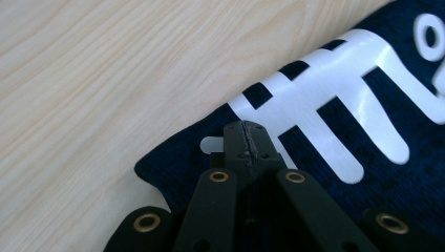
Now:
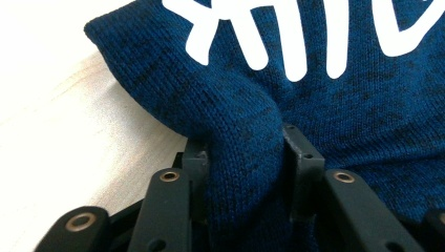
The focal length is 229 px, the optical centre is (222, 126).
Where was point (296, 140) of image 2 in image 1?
on the gripper
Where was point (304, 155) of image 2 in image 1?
on the gripper
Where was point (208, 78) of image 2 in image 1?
hidden
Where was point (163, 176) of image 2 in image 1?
on the gripper
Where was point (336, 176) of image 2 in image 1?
on the gripper
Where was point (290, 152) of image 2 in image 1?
on the gripper
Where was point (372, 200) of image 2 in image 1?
on the gripper
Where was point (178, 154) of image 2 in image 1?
on the gripper
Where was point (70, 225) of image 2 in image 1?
on the gripper
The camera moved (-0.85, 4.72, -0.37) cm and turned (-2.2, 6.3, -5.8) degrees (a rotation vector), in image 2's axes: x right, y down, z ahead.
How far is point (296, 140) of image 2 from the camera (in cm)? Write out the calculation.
Same point in image 1: it moves with the camera, so can't triangulate
Depth by eye ≈ 8.7 cm
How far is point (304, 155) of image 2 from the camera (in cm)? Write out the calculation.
Same point in image 1: it moves with the camera, so can't triangulate
Depth by eye ≈ 7.7 cm
